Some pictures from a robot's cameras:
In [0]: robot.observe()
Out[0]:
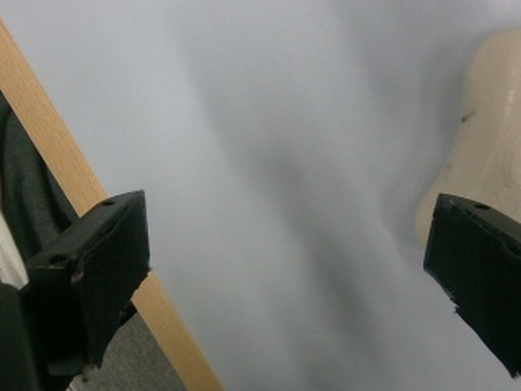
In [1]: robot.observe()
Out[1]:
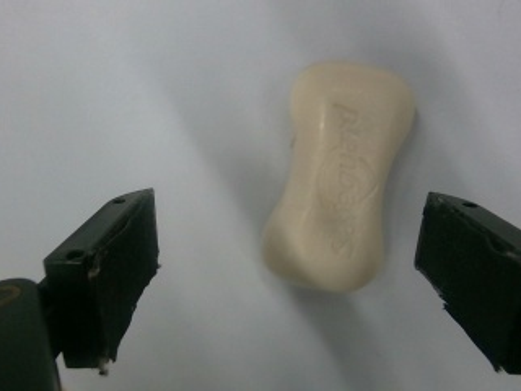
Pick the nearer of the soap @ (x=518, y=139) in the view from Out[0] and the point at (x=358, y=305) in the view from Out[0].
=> the soap @ (x=518, y=139) in the view from Out[0]
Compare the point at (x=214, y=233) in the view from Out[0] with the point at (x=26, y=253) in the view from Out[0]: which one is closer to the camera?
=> the point at (x=214, y=233) in the view from Out[0]
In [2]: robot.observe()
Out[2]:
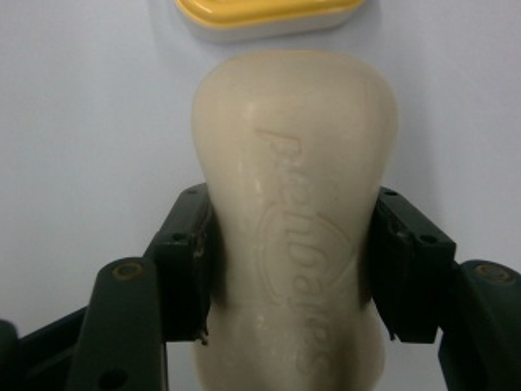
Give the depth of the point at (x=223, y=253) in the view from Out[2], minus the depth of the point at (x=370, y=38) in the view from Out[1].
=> -8.7 cm
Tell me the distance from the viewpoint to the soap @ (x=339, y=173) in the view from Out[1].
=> ~13.6 cm
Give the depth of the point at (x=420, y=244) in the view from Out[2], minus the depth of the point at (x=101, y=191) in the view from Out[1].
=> -10.1 cm
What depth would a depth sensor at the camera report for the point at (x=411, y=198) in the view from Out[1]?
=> ~17.0 cm
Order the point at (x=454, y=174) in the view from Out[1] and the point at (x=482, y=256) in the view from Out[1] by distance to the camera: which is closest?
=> the point at (x=482, y=256) in the view from Out[1]
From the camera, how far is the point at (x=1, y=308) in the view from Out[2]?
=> ~18.1 cm
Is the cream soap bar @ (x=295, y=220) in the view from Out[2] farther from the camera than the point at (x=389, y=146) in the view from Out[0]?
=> no
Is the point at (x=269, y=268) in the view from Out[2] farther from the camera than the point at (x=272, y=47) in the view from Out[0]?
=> no
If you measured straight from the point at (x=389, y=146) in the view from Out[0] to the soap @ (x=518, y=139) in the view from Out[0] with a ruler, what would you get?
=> ~4.9 cm
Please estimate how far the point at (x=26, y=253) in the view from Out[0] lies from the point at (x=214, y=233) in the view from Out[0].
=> ~15.0 cm
